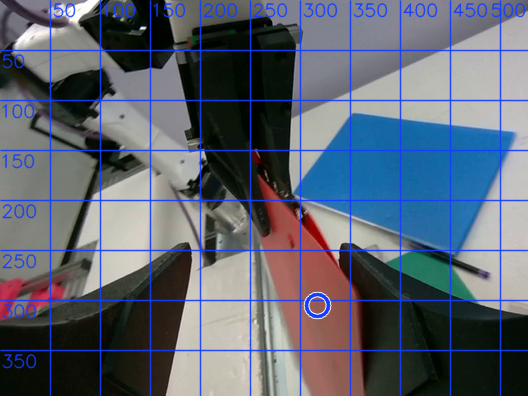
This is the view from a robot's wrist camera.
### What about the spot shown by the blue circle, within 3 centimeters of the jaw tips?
no

